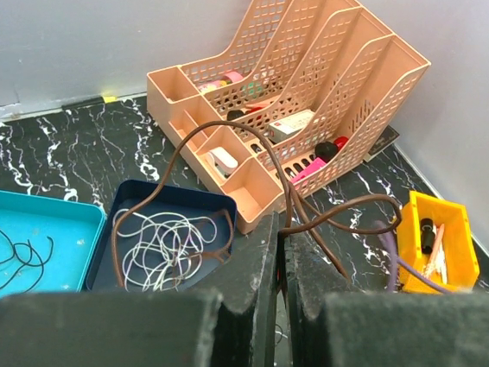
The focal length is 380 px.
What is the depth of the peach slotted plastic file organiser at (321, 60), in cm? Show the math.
True span: about 41.5 cm
Edges: (193, 170), (373, 15)
Span in pixels = sqrt((373 - 193)^2 + (170 - 15)^2) = 238 px
Depth = focal length * true span / span in pixels = 380 * 41.5 / 238 = 66.3 cm
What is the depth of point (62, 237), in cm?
54.2
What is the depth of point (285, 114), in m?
0.774
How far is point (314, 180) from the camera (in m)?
0.675
